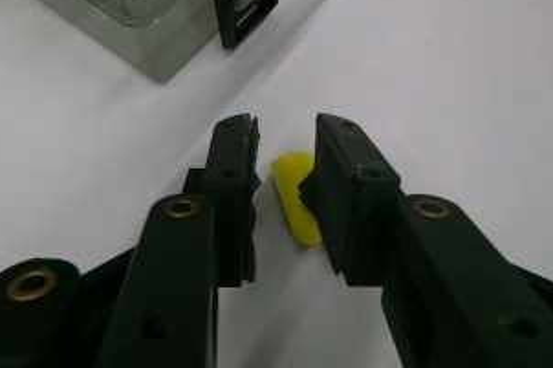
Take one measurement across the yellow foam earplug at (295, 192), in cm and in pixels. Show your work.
True span: about 2.5 cm
Edge pixels: (291, 153), (300, 242)
Apparent span = sqrt((300 - 291)^2 + (242 - 153)^2) = 89 px
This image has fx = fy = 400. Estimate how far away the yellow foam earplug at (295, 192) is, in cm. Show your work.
Depth = focal length * true span / apparent span = 400 * 2.5 / 89 = 11.2 cm
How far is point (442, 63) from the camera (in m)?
0.140
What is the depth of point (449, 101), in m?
0.133
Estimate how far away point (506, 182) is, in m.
0.122
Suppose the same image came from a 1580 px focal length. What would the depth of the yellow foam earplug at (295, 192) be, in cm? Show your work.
Depth = focal length * true span / apparent span = 1580 * 2.5 / 89 = 44.4 cm
